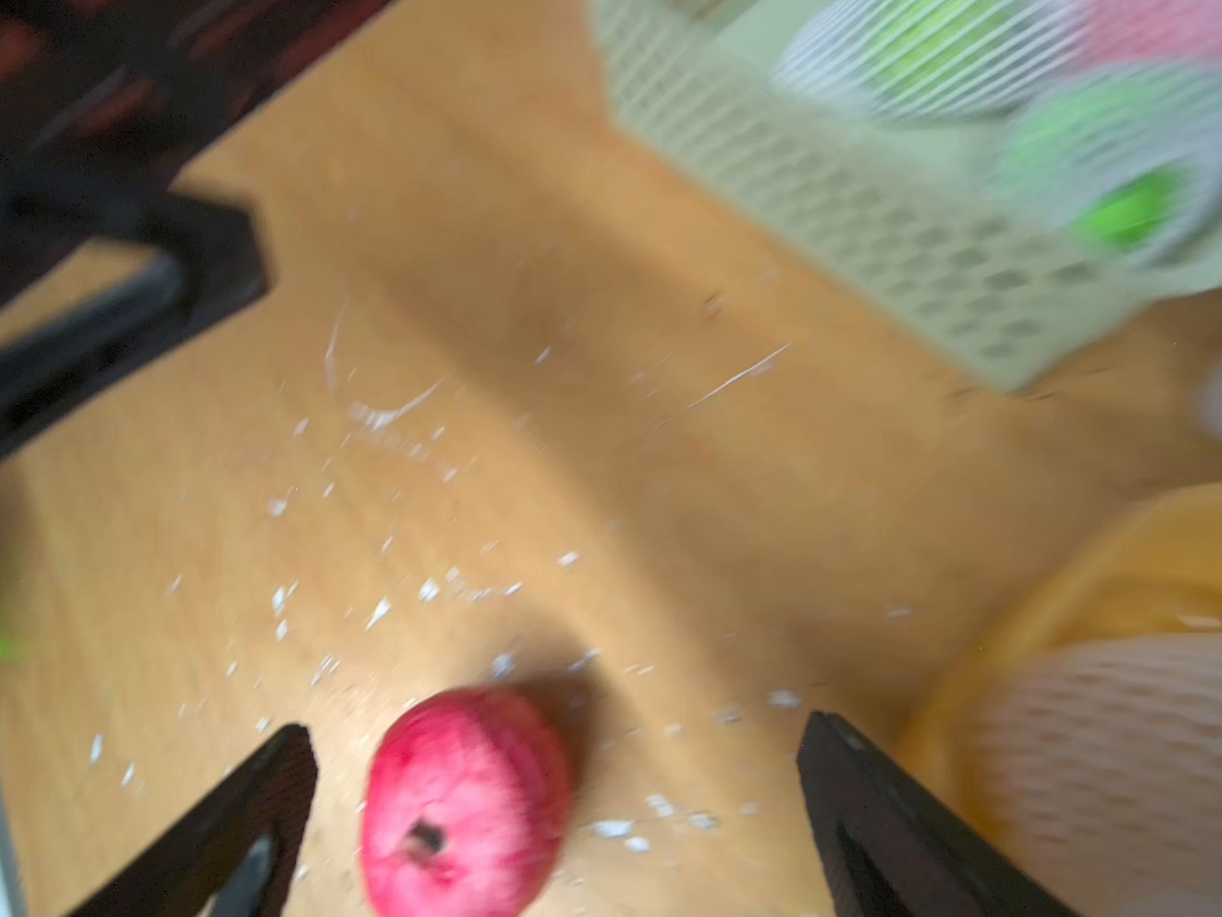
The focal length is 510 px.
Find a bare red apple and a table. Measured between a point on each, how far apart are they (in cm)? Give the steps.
Bare red apple: at (465, 800), depth ≈ 15.8 cm
Table: at (522, 399), depth ≈ 28.0 cm
Difference in the image plane ≈ 12.8 cm
Depth difference = 28.0 - 15.8 = 12.2 cm
Distance = sqrt(difference in the image plane^2 + depth difference^2) = sqrt(12.8^2 + 12.2^2) = 17.7 cm
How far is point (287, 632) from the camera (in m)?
0.261
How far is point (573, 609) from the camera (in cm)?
23.4
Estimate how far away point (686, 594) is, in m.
0.226
